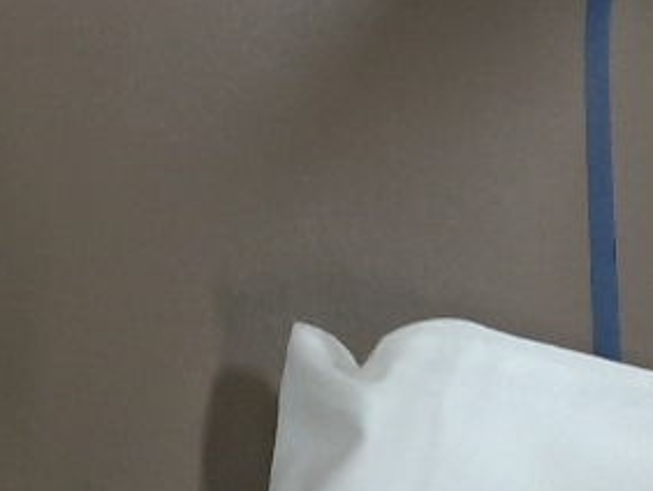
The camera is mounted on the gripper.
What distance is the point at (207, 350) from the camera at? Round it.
The point at (207, 350) sits about 28 cm away.
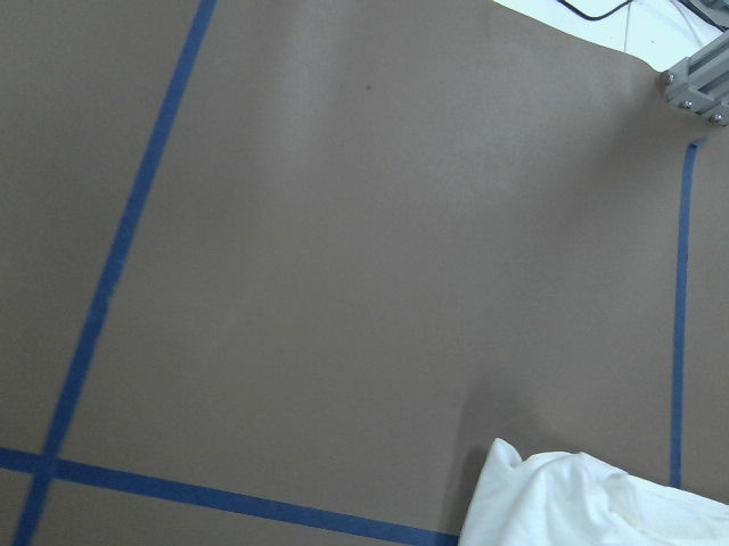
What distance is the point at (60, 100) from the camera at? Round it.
The point at (60, 100) sits about 32 cm away.
